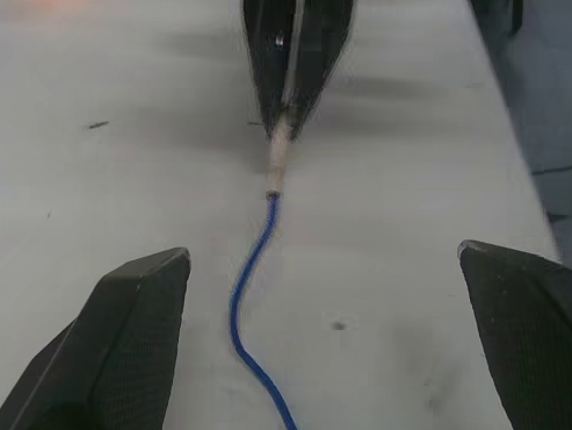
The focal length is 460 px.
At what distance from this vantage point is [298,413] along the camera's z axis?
116 millimetres

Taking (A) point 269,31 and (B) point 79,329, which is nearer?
(B) point 79,329

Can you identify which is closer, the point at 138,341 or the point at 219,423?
the point at 138,341

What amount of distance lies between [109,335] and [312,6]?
120 mm

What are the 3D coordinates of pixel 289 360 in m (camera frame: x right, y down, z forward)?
(0.001, 0.040, 0.124)

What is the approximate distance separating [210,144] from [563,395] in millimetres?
137

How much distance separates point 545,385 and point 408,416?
51 millimetres

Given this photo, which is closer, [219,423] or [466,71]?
[219,423]

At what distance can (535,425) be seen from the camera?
0.234 feet

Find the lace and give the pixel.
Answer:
[255,365]

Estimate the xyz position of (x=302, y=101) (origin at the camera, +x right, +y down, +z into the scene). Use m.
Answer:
(0.005, -0.036, 0.147)

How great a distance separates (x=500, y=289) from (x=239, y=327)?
72mm

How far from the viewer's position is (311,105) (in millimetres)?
149

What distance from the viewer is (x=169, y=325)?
8.7cm

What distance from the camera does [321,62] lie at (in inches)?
5.69

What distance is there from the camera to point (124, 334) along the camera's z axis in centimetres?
6.5

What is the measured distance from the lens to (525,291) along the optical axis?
0.075 metres

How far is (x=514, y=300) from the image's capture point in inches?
3.09
